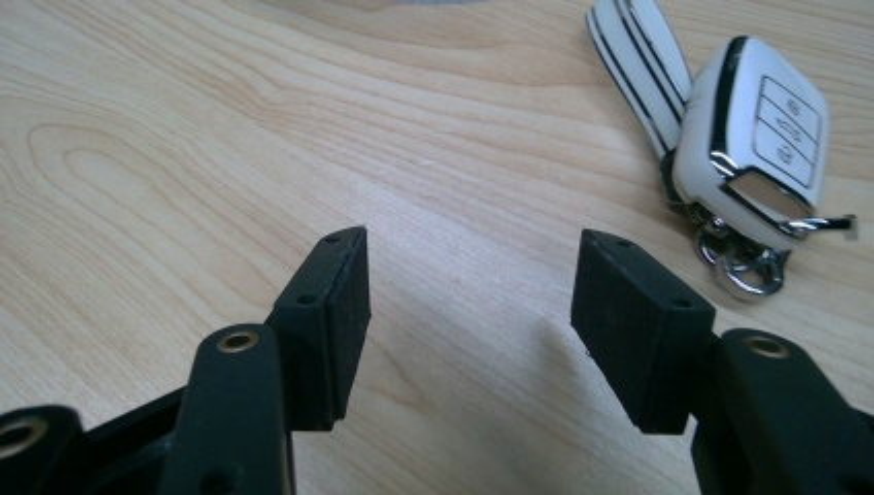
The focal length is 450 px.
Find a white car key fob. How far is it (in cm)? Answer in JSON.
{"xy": [736, 122], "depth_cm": 10.6}
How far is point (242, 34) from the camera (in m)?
0.185
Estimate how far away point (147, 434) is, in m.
0.063
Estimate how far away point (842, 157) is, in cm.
14.1
